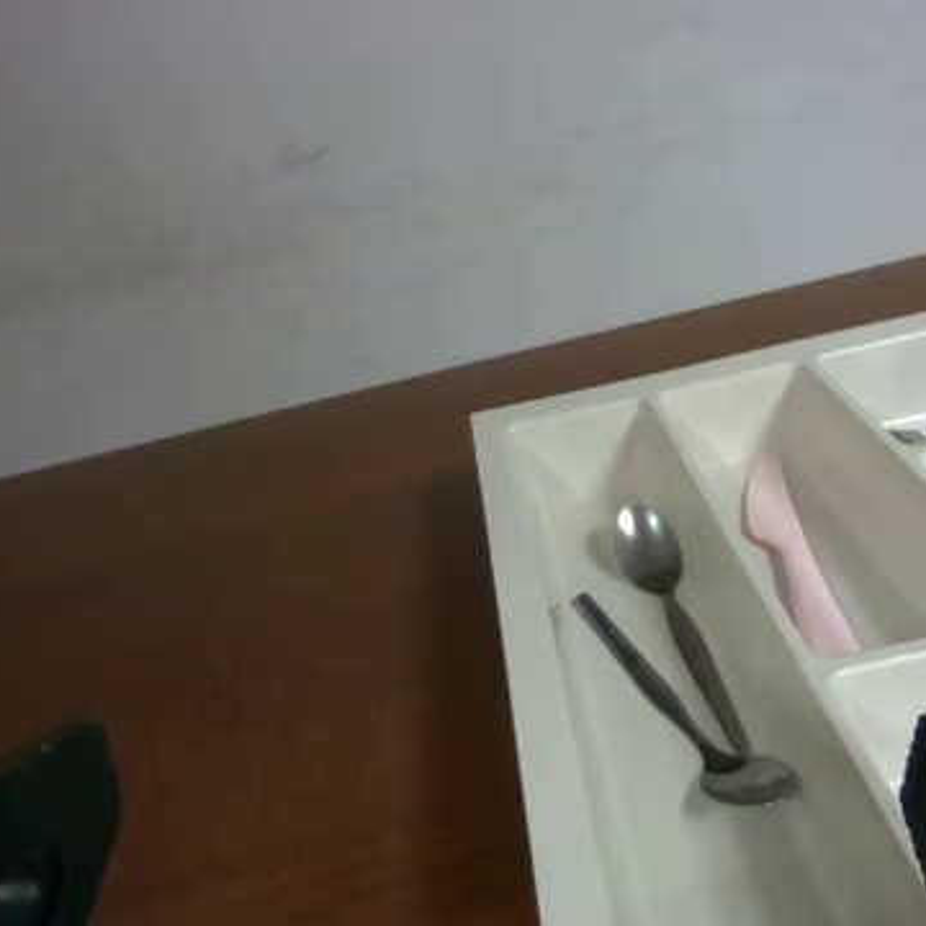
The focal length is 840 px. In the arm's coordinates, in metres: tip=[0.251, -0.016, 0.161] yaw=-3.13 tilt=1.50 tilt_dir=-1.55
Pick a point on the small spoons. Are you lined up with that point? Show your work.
Small spoons: pixel (682, 641)
Going straight down, the gripper lands: below the image
Error right in the image ≈ 0.038 m
Error up in the image ≈ 0.194 m
Image right, in the arm's axes = (cos(yaw), sin(yaw)) = (cos(-3.13), sin(-3.13)) = (-1.000, -0.012)
Image up, in the arm's axes = (-sin(yaw), cos(yaw)) = (0.012, -1.000)
Move = error right × image right + error up × image up = 0.038 × (-1.000, -0.012) + 0.194 × (0.012, -1.000) = (-0.036, -0.194) m
New position = tip + move = (0.251, -0.016) + (-0.036, -0.194) = (0.215, -0.210) m
Distance to move = √((-0.036)² + (-0.194)²) = 0.197 m
Lined up (within 0.02 m)? 0.197 ≥ 0.02, so no
